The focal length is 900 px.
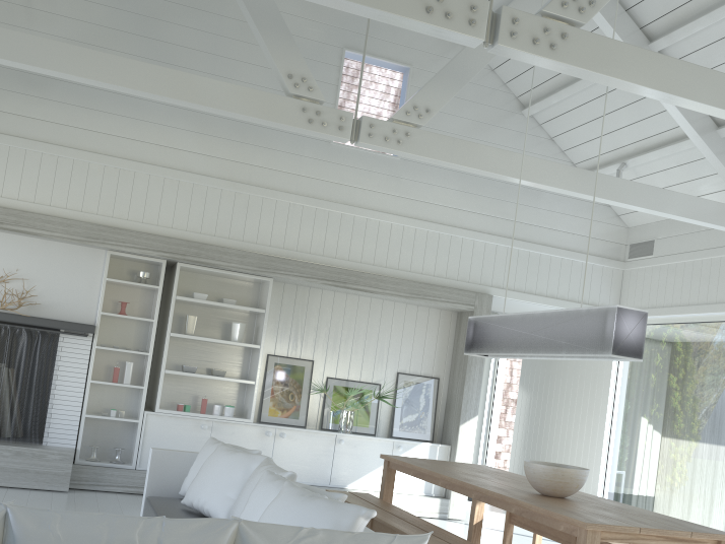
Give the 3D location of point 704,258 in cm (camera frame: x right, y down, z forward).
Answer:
(342, -14, 885)

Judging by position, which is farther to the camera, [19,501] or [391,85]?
[391,85]

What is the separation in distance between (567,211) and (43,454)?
19.5 feet

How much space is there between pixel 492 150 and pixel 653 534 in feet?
12.3

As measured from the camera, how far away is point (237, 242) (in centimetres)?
880

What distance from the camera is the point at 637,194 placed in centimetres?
759

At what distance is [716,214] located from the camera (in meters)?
7.83

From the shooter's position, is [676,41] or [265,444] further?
[265,444]

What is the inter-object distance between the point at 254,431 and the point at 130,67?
3.87 metres

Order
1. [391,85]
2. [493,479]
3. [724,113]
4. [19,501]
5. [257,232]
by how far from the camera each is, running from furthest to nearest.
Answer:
[391,85] > [257,232] > [19,501] > [493,479] > [724,113]

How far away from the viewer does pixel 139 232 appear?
8.46 meters

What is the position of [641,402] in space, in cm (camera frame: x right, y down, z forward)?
(303, 141, 952)

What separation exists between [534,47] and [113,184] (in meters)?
4.99

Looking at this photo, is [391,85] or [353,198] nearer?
[353,198]

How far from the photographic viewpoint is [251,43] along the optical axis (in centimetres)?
903

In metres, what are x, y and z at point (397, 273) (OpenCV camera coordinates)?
(0.37, 0.02, 9.29)

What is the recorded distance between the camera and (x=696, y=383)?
8729mm

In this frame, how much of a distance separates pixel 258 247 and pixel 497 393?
544 centimetres

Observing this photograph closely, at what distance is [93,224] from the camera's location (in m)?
8.35

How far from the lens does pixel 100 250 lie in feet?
28.0

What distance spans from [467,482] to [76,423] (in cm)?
438

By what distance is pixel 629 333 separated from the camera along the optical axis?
4760 mm

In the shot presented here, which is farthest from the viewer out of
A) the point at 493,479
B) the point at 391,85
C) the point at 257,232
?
the point at 391,85
